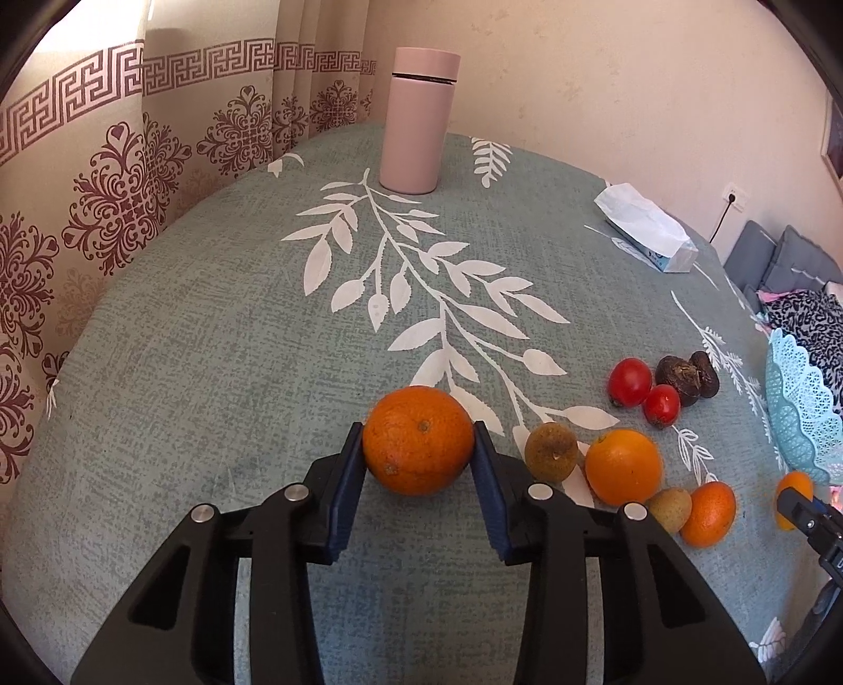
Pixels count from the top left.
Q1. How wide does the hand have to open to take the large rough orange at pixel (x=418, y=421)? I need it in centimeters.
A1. The physical width of the large rough orange at pixel (x=418, y=421) comes out to 4cm.

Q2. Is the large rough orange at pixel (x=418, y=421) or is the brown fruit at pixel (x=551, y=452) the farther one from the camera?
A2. Between the large rough orange at pixel (x=418, y=421) and the brown fruit at pixel (x=551, y=452), the more distant from the lens is the brown fruit.

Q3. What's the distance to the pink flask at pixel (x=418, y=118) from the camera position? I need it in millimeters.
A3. The camera is separated from the pink flask at pixel (x=418, y=118) by 252mm.

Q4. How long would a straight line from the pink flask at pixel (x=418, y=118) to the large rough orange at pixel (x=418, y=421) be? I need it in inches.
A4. The distance separating the pink flask at pixel (x=418, y=118) and the large rough orange at pixel (x=418, y=421) is roughly 11in.

